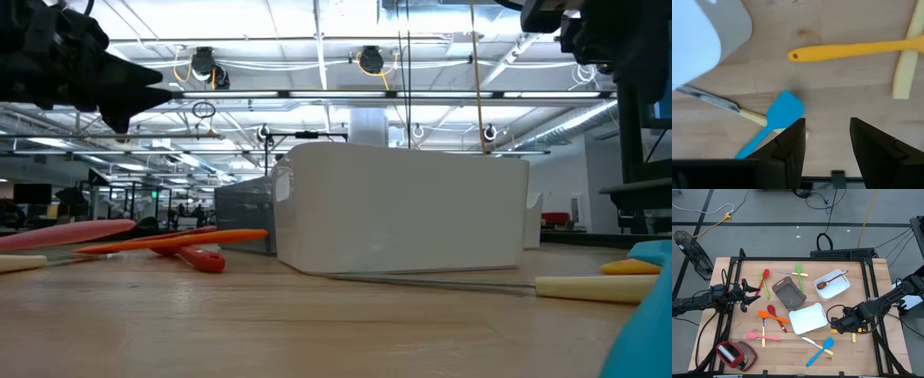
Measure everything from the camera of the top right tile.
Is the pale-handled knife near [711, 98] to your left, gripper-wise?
yes

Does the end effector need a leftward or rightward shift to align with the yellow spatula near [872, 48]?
right

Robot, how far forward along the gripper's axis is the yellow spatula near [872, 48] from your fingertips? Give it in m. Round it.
0.09m

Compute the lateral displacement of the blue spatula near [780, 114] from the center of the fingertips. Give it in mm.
left by 51mm

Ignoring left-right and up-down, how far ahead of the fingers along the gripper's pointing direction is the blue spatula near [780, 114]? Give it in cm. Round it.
11cm

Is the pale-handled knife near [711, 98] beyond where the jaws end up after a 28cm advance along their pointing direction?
no

